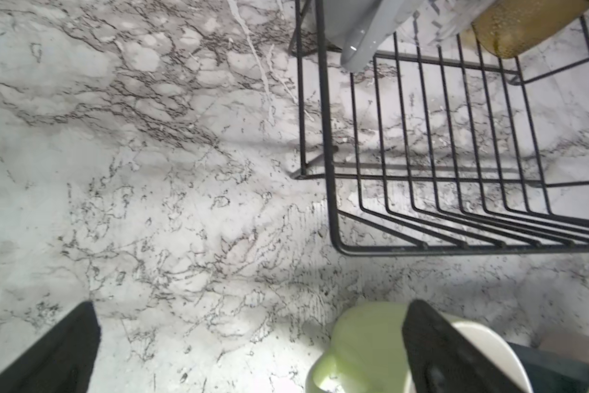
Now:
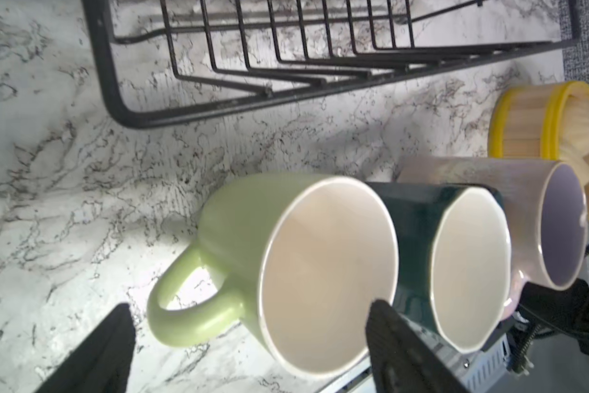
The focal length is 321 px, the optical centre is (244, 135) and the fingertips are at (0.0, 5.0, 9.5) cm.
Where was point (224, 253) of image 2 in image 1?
[362, 366]
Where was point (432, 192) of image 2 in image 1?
[581, 369]
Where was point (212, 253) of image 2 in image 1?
[350, 363]
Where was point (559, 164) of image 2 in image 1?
out of view
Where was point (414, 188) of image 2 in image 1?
[559, 361]
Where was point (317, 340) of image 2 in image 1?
out of view
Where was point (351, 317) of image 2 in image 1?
out of view
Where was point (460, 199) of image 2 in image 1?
out of view
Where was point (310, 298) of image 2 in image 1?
out of view
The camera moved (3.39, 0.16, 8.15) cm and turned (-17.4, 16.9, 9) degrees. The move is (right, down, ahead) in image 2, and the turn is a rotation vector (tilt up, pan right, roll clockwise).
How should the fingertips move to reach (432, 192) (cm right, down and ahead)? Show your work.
Same point in image 1: (581, 369)
Lens distortion: small, but non-square pixels can throw off triangulation
Depth ≈ 19.0 cm
Right of the camera ≈ 11.0 cm
Down from the camera ≈ 3.1 cm
Offset = (right, down, depth) − fingertips = (11.0, 3.1, 19.0) − (0.0, 5.0, 9.5) = (11.0, -1.9, 9.5) cm
Is that point where the fingertips would close? no
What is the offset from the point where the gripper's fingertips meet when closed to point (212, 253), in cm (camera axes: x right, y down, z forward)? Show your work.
Same point in image 1: (350, 363)
Lens distortion: small
With the camera's turn undone = (350, 363) rotated by (17.4, -16.9, -9) degrees = (265, 223)
Shift in x = 265 − 212 = 53 px
Pixels from centre = 265 − 244 = 21 px
Depth = (focal length × move right − pixels from centre × move ahead) ÷ shift = (321 × 3.39 − 21 × 8.15) ÷ 53 = (1088.19 − 171.15) ÷ 53 = 917.04 ÷ 53 = 17.3 cm
Right of the camera ≈ -1.7 cm
Down from the camera ≈ 6.0 cm
Offset = (right, down, depth) − fingertips = (-1.7, 6.0, 17.3) − (0.0, 5.0, 9.5) = (-1.7, 1.0, 7.8) cm
Is that point where the fingertips would close? no
